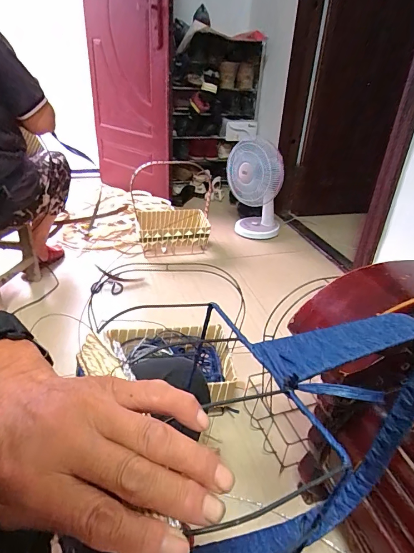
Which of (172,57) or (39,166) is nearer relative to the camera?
(39,166)

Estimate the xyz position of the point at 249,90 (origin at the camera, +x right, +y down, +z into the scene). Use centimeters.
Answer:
(25.9, -114.1, 218.7)

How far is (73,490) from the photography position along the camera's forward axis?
0.562 ft

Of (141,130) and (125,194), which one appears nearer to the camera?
(141,130)

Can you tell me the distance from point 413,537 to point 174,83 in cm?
239.9

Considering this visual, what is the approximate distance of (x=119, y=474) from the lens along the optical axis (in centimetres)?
17.5

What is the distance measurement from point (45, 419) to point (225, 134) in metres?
2.366

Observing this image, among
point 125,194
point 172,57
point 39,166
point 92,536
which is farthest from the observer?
point 125,194

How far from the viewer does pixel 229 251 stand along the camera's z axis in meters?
1.835

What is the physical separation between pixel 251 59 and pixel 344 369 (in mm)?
1982

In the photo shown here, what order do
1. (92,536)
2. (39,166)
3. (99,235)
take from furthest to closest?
(99,235) → (39,166) → (92,536)

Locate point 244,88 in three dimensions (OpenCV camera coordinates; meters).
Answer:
(0.232, -1.155, 2.187)

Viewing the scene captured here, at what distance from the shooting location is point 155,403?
206 millimetres

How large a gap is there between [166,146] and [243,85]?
0.619 metres

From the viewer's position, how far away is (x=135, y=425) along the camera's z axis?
19.1cm

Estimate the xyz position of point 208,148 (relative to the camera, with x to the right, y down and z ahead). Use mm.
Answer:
(8, -884, 2459)

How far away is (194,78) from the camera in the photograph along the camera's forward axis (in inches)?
83.55

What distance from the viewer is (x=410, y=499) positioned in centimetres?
52.5

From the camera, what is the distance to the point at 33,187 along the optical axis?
4.040 feet

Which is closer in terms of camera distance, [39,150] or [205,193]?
[39,150]

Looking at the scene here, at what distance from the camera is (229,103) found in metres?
2.259

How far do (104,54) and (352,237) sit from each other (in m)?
1.847

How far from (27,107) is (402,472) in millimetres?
1315
